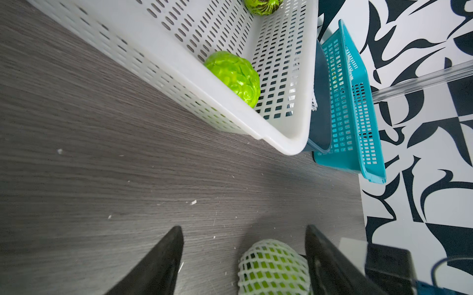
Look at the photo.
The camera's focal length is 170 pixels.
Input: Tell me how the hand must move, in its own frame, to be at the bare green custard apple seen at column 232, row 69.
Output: left by 0.8 cm, up by 7.5 cm, forward by 11.1 cm
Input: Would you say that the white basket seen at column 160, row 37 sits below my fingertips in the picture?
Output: no
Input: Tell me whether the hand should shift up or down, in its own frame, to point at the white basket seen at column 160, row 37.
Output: up
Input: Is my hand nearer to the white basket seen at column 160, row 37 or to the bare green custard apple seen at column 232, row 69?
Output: white basket
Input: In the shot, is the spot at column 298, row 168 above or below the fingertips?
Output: above
